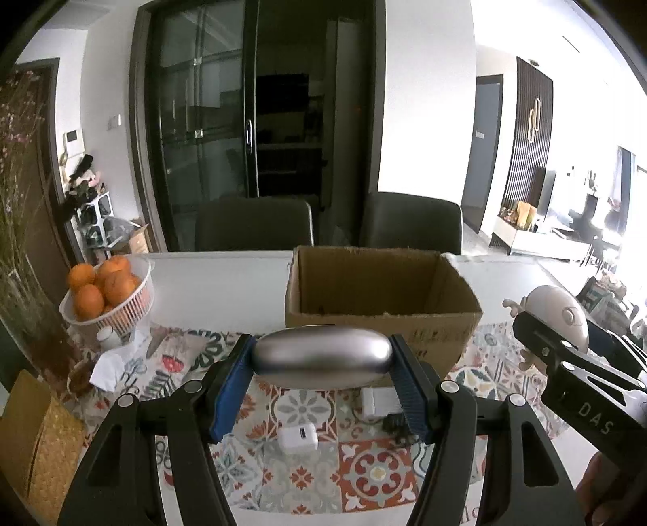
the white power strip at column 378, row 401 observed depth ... 308 millimetres.
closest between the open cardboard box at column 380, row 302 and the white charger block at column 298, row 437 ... The white charger block.
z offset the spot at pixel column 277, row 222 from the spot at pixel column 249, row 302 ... 195 millimetres.
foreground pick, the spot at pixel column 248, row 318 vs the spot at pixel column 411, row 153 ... The spot at pixel column 248, row 318.
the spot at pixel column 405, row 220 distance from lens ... 815 millimetres.
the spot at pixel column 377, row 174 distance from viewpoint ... 1319 millimetres.
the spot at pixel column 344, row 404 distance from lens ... 313 millimetres.
